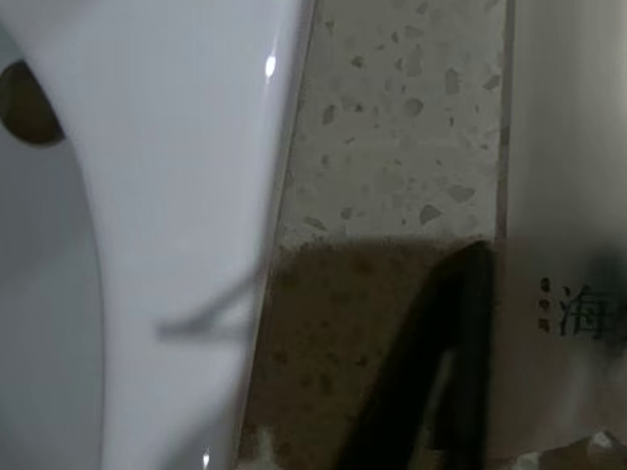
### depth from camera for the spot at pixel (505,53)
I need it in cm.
Approx. 15.3 centimeters.

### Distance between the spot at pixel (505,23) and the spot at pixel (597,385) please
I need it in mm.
Approx. 66 millimeters.

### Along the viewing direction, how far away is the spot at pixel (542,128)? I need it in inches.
Approx. 5.7 inches.

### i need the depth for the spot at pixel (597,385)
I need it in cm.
Approx. 14.2 centimeters.

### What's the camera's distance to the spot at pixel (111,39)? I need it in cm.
Approx. 42.5 centimeters.

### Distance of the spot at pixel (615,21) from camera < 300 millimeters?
Yes.

